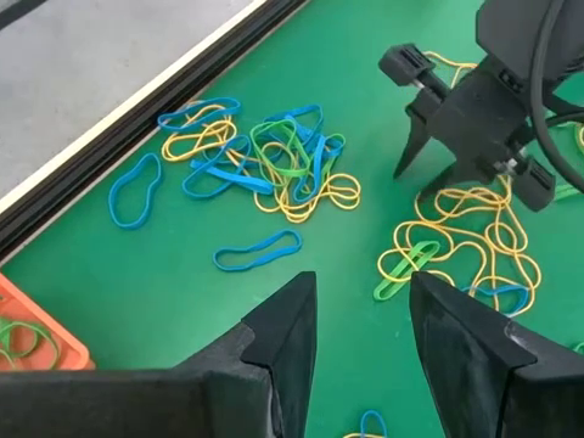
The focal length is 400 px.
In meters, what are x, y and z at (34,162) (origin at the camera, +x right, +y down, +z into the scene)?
(-0.813, -0.180, 1.321)

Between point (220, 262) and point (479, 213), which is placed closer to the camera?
point (220, 262)

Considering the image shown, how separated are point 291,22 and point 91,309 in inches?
14.69

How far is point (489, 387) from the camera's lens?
61 mm

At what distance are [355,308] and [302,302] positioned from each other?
0.872ft

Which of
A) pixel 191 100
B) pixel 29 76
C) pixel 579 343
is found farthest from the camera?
pixel 29 76

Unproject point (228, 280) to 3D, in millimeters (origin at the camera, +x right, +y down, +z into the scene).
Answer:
(-54, 53, 343)

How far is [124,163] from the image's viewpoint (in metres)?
0.38

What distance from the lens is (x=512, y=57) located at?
0.21 metres

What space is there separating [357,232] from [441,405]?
28.5cm

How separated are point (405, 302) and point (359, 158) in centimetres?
15.0

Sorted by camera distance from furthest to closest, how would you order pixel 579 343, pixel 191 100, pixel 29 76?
1. pixel 29 76
2. pixel 191 100
3. pixel 579 343

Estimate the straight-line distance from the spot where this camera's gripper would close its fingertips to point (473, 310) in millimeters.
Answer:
36

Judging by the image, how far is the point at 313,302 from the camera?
0.304 ft

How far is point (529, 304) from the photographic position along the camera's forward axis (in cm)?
34.1

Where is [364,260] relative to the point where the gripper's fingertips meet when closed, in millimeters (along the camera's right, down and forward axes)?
(46, 18, 247)

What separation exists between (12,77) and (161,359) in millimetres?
1550

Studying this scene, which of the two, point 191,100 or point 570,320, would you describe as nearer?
point 570,320

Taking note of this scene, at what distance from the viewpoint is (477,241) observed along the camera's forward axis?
36.6 cm

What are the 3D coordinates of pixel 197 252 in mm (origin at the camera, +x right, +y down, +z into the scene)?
(-81, 29, 352)

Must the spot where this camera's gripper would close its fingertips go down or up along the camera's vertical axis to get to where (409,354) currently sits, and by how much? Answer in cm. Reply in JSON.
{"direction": "down", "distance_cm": 9.4}

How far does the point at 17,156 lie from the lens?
1.33 m

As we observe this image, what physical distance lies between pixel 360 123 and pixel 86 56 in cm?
144.3

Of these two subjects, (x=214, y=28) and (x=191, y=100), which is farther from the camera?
(x=214, y=28)

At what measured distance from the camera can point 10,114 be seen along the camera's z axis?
1.39 meters

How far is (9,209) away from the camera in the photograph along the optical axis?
1.137ft

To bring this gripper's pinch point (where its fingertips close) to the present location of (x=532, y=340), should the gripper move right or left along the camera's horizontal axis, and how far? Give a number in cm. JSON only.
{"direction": "right", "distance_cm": 2.1}
